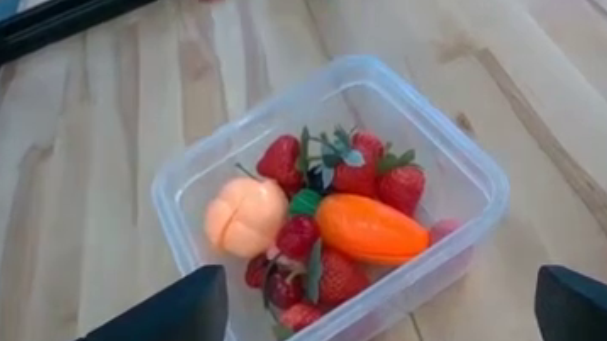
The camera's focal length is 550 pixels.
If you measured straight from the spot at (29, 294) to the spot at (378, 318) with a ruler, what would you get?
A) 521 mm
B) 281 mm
B
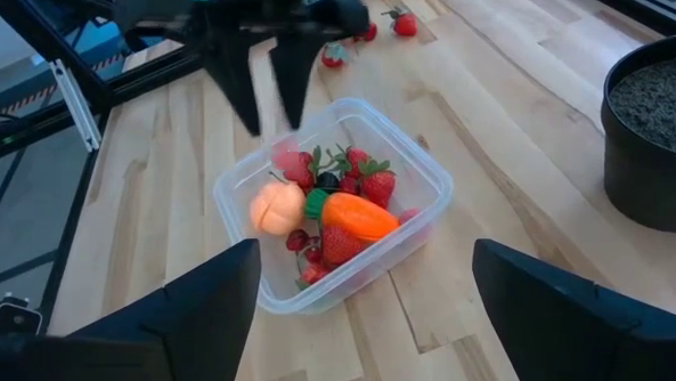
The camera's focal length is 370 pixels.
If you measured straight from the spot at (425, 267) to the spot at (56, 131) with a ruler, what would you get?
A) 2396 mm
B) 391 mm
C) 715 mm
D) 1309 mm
C
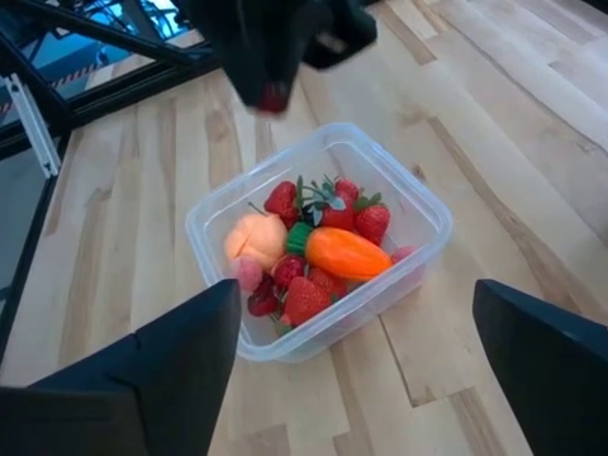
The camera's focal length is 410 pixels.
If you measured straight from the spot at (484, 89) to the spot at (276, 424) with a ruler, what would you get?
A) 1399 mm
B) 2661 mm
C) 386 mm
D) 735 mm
C
